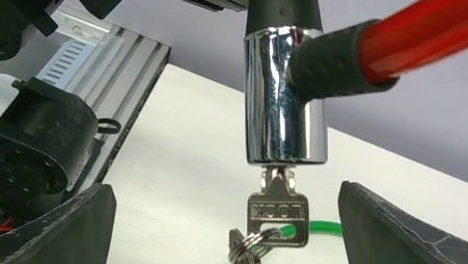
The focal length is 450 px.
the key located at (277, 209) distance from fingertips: 1.0 in
